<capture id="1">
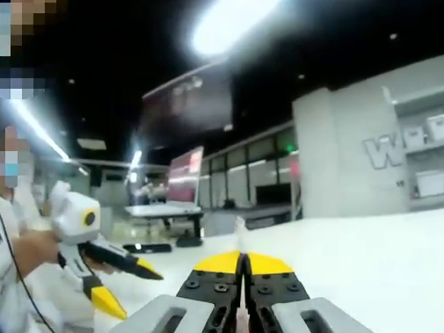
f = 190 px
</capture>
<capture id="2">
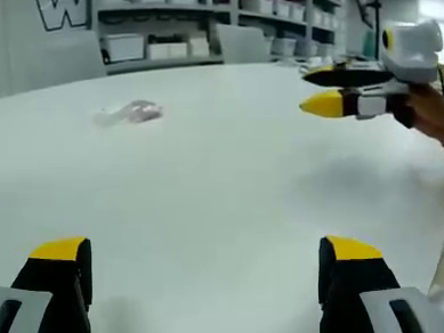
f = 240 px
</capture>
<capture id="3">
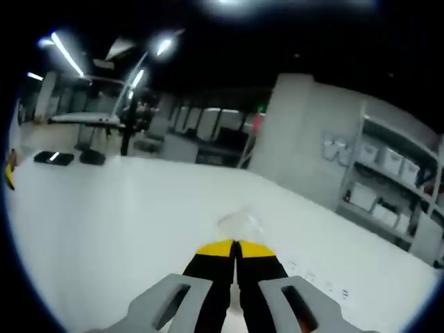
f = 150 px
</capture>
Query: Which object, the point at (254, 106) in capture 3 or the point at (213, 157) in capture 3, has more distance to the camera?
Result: The point at (254, 106) in capture 3.
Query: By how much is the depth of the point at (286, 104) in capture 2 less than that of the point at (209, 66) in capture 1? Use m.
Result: 0.22 m.
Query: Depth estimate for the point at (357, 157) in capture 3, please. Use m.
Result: 1.35 m.
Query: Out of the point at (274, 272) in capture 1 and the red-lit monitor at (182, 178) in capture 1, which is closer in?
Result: The point at (274, 272) in capture 1.
